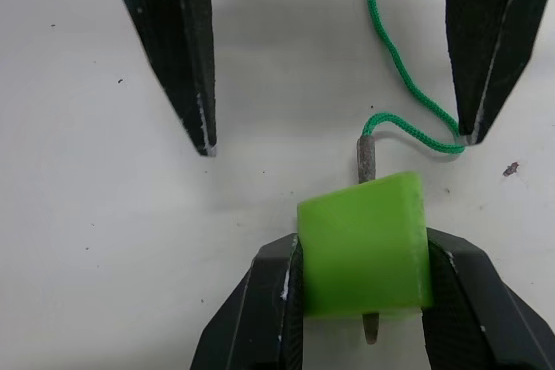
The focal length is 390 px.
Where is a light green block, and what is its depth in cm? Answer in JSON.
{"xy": [361, 232], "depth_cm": 8.3}
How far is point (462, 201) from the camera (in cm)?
11.4
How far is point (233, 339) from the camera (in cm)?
6.3
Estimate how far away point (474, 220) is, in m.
0.11
